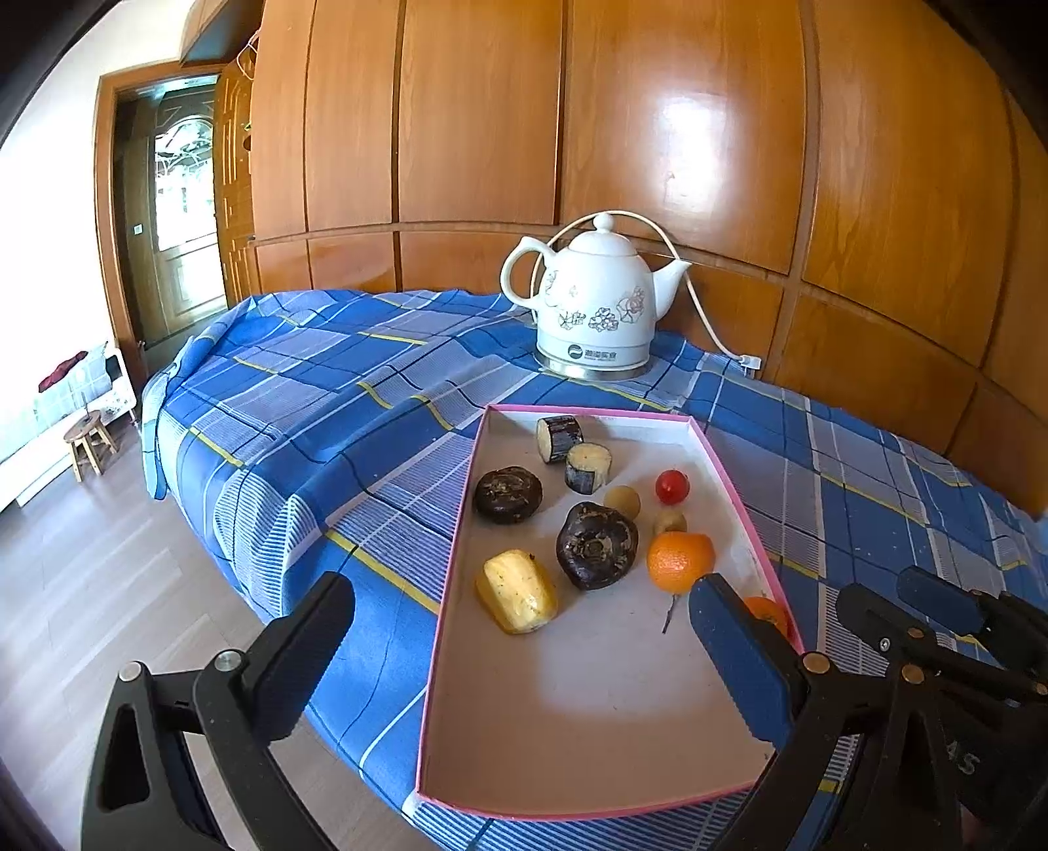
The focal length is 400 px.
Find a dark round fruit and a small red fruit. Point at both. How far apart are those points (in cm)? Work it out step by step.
Dark round fruit: at (507, 495), depth: about 25.9 cm
Small red fruit: at (671, 486), depth: about 27.7 cm
Offset across the image: about 11.7 cm
Depth offset = 27.7 - 25.9 = 1.8 cm
Total distance = sqrt(offset across the image^2 + depth offset^2) = sqrt(11.7^2 + 1.8^2) = 11.8 cm
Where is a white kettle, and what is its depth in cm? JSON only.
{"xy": [598, 306], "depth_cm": 41.4}
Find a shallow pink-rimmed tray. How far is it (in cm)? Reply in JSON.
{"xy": [595, 713], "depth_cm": 16.4}
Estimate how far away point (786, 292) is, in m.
0.46
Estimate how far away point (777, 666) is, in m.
0.06
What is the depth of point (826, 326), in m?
0.44
